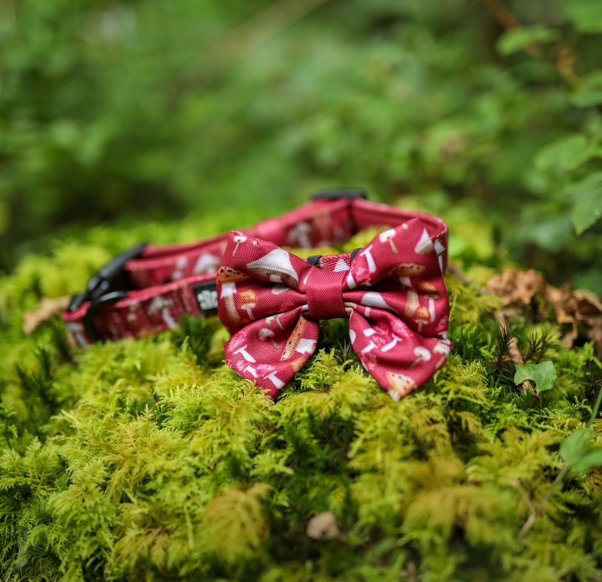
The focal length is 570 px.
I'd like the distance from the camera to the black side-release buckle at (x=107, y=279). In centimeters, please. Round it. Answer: 32 centimeters
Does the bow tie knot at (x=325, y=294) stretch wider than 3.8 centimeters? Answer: nope
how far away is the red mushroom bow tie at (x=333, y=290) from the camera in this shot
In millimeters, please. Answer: 239 millimeters
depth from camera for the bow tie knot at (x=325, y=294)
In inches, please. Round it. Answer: 9 inches
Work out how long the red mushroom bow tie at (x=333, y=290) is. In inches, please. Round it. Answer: 4 inches
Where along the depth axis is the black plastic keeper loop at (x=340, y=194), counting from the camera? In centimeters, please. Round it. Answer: 36 centimeters
